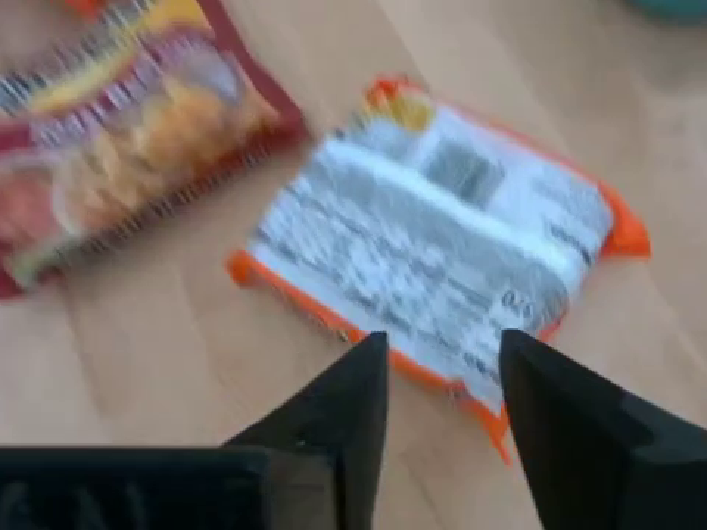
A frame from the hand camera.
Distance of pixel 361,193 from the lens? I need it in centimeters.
18.7 cm

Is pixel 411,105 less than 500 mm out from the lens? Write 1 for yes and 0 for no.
1

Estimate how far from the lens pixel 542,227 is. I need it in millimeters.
168 mm

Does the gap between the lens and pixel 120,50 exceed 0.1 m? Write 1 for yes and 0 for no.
1

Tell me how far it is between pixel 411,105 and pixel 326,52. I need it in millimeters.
72 mm

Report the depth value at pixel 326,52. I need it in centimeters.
24.3 cm

